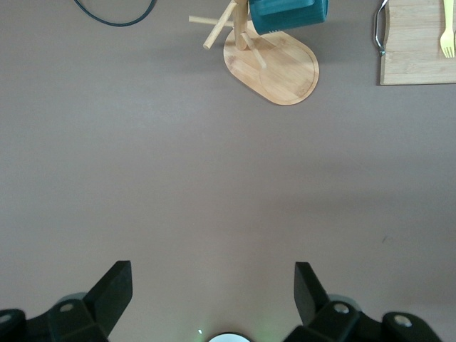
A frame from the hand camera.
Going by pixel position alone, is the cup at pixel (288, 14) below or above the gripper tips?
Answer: Above.
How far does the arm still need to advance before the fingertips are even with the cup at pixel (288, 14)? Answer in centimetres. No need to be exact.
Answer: 22 cm.
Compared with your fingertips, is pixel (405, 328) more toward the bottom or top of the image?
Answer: Bottom.
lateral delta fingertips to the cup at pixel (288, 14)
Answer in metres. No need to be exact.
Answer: Right: 0.09 m.
